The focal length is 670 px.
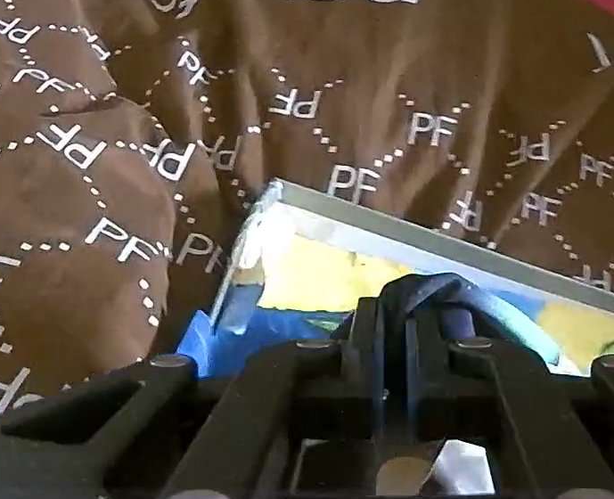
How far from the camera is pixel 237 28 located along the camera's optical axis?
49.5 centimetres

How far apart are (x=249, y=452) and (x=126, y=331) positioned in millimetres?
209

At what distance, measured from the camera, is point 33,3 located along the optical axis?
432 millimetres

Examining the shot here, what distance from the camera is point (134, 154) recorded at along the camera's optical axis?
36.6 centimetres

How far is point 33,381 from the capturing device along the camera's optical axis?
0.224 m

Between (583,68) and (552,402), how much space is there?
0.524m

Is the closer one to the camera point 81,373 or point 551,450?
point 551,450

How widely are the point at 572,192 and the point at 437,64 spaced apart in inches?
5.81

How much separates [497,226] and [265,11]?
255 mm

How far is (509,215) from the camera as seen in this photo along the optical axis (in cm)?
45.9

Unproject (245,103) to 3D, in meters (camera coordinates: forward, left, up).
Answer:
(0.454, 0.044, 0.100)

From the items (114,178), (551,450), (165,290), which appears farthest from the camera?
(114,178)

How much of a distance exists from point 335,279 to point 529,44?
0.935 ft

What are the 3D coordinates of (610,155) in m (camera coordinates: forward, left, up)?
(0.515, -0.254, 0.075)

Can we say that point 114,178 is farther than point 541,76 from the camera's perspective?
No

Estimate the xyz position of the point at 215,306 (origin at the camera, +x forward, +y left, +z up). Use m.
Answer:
(0.312, 0.043, -0.027)

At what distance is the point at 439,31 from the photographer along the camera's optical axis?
1.688ft

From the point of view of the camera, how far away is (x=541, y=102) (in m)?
0.503

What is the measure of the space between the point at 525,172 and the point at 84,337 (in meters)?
0.342

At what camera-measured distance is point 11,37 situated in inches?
15.71

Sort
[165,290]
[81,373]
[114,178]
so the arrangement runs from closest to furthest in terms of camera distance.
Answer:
1. [81,373]
2. [165,290]
3. [114,178]

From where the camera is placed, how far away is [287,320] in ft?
1.211

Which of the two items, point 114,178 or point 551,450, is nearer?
point 551,450
